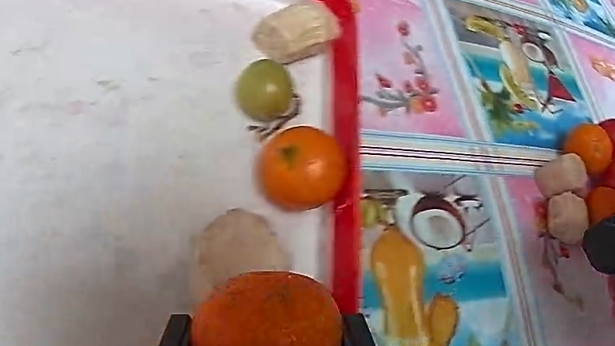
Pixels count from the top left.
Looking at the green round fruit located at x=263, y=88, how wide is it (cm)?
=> 2.8
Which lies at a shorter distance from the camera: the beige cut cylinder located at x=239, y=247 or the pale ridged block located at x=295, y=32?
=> beige cut cylinder
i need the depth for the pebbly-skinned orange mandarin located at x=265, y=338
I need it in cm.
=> 10.0
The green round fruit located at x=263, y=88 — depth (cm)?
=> 21.3
